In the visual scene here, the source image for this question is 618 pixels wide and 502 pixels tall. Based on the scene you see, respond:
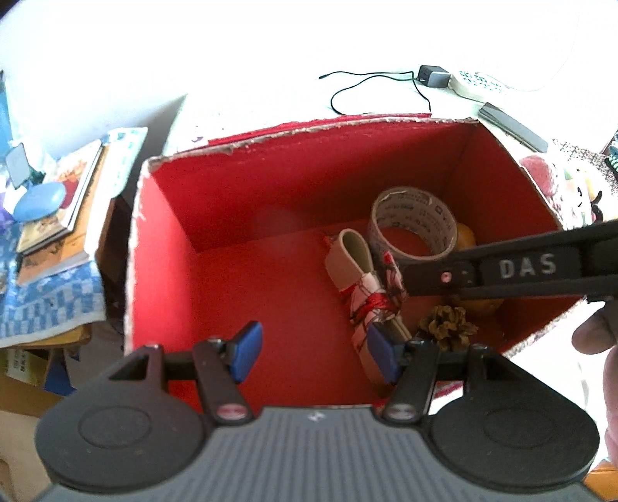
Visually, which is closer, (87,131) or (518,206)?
(518,206)

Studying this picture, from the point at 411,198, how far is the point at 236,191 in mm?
161

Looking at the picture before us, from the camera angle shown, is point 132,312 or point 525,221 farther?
point 525,221

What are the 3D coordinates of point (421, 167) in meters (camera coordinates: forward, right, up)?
(0.264, 0.112, 0.084)

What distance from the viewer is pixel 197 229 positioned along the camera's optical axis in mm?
257

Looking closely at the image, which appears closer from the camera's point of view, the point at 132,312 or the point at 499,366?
the point at 499,366

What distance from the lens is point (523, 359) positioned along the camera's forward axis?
8.98 inches

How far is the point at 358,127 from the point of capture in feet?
0.711

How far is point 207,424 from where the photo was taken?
0.057m

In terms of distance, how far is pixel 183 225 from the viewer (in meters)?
0.246

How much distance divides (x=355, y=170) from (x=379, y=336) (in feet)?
0.562

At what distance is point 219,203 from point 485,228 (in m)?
0.251

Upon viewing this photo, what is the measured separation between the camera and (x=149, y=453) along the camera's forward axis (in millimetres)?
40

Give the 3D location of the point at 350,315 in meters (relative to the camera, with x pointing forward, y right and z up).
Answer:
(0.239, 0.035, -0.055)

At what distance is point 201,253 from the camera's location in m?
0.281

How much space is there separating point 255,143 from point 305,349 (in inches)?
6.73

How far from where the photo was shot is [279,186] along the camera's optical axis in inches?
9.68
